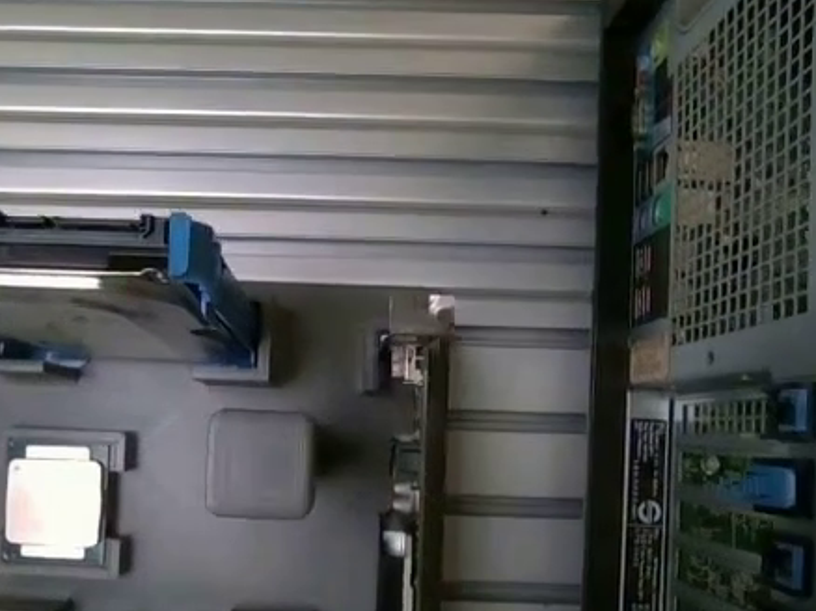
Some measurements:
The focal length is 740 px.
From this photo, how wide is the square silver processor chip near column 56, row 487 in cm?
4.2

